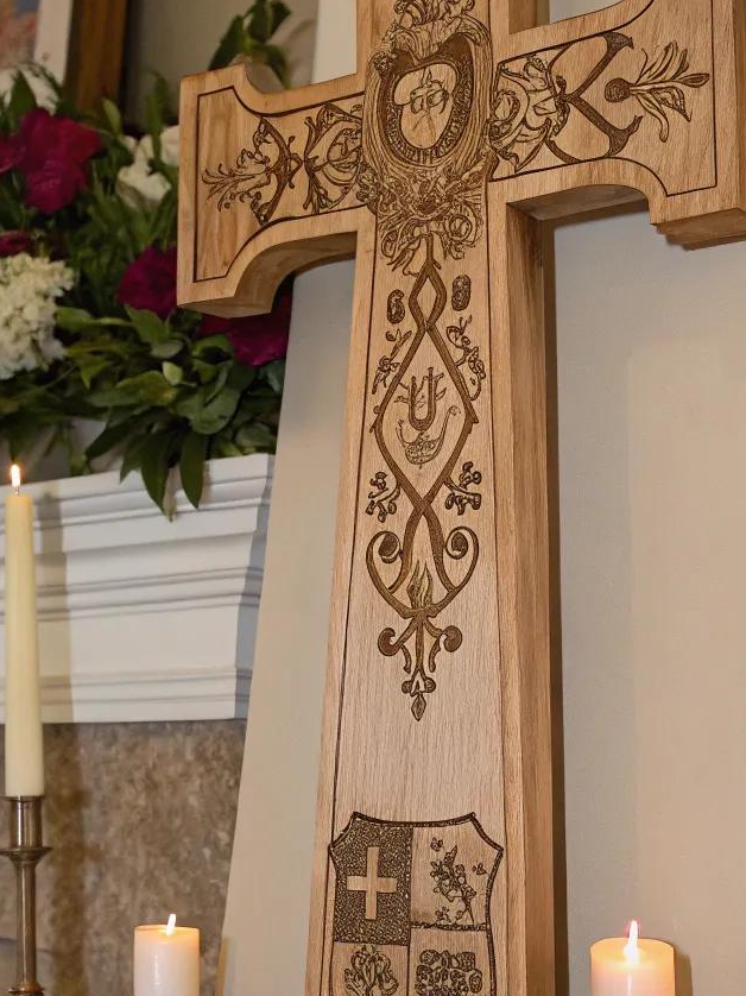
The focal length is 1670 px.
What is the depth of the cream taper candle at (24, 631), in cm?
135.4
